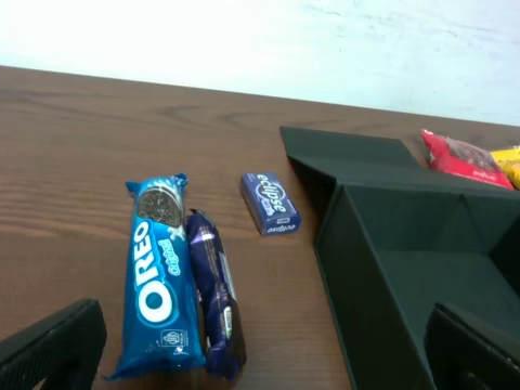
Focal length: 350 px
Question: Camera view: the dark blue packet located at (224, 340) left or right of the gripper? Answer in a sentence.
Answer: Horizontally, the dark blue packet located at (224, 340) is offset from the gripper to the left.

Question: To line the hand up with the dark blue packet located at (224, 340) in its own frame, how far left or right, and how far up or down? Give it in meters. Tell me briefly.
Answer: It's 0.024 meters to the left and 0.109 meters down.

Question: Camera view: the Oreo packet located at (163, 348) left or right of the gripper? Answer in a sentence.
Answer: Horizontally, the Oreo packet located at (163, 348) is offset from the gripper to the left.

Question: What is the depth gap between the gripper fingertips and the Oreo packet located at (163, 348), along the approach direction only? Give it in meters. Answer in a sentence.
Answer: The forward offset of the Oreo packet located at (163, 348) from the gripper's fingertips along the gripper's axis is 0.077 meters.

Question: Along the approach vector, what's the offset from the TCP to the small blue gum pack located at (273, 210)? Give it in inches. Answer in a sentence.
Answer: The along-axis distance from the fingertips to the small blue gum pack located at (273, 210) works out to 9.0 inches.

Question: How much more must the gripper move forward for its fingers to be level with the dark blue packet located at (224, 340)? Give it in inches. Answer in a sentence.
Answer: Moving straight along its axis, the tool tip reaches the level of the dark blue packet located at (224, 340) after 3.5 inches.

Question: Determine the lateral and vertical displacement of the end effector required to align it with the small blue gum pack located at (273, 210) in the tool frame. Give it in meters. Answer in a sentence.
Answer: It's 0.010 meters to the right and 0.091 meters down in the gripper's frame.

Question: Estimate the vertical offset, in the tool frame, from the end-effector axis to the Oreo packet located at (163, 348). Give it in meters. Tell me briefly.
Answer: Shift 0.102 meters down.

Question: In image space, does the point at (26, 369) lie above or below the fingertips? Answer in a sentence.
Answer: The point at (26, 369) appears below the fingertips in the photo.

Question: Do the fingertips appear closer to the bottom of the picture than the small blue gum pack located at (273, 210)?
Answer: Yes.

